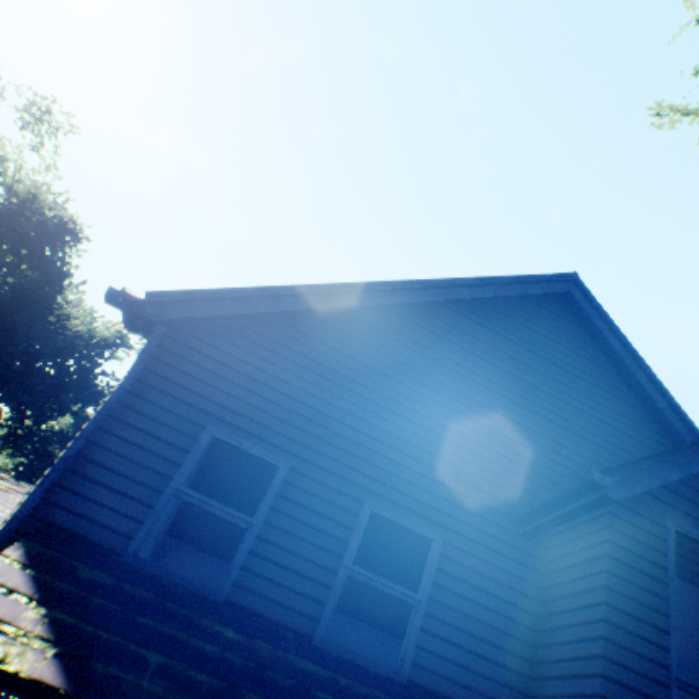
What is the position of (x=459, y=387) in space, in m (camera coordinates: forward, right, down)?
(7.45, 1.63, 0.57)

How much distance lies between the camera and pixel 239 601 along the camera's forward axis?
5.23 meters

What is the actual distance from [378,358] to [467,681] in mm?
3984

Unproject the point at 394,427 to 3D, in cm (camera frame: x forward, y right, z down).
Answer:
(679, 62, 103)

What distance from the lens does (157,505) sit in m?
5.47

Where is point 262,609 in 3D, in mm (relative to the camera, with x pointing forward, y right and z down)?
(5246, -837, 2593)

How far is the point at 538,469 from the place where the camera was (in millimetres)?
7082

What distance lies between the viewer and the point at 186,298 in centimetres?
635

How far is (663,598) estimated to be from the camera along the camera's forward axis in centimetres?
526

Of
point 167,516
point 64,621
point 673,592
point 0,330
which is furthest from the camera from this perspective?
point 0,330

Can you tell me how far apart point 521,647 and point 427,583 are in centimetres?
132

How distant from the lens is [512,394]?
7.68 meters

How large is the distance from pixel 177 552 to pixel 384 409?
10262 mm

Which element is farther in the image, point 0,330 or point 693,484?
point 0,330

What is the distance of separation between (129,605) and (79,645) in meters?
0.64

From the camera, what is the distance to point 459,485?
6.60m

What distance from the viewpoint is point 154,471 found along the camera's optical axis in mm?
5684

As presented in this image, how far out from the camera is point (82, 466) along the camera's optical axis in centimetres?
552

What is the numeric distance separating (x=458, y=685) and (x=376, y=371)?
3776 millimetres

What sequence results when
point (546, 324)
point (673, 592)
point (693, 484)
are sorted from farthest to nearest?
point (546, 324), point (693, 484), point (673, 592)

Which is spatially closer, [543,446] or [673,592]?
[673,592]

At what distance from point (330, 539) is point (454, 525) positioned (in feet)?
5.19
